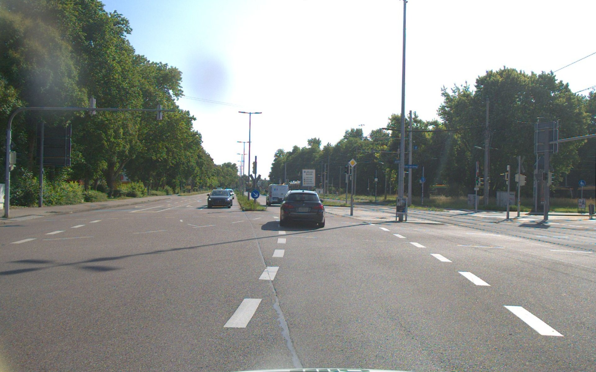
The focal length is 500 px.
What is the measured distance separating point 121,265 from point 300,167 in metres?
64.6

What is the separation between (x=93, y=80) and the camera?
1414 inches

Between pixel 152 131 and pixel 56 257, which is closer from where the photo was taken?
pixel 56 257

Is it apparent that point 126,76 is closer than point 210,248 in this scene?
No

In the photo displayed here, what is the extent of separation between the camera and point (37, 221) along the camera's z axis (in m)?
25.3

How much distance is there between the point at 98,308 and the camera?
648 centimetres

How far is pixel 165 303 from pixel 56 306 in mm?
1410

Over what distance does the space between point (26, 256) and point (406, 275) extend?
854cm

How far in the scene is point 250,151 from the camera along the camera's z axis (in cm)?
4972

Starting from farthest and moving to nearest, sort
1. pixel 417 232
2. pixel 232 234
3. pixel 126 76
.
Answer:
pixel 126 76
pixel 417 232
pixel 232 234

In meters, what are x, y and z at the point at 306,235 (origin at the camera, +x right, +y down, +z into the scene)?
(0.12, 1.75, 17.49)

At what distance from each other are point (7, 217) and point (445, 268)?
22.5 m

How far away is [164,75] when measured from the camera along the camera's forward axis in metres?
65.1

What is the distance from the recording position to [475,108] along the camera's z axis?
72174mm

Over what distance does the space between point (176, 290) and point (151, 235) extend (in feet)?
32.8

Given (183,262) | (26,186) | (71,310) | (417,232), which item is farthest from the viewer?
(26,186)

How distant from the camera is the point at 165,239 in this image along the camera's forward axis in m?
15.5

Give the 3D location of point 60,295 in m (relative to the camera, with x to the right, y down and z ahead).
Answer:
(-3.47, 1.54, 7.17)

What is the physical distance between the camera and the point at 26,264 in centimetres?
1033

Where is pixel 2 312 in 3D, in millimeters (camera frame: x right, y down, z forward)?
(-3740, 1546, 6247)

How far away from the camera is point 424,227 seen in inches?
953

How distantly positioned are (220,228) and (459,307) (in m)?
14.3

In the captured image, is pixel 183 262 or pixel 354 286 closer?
pixel 354 286
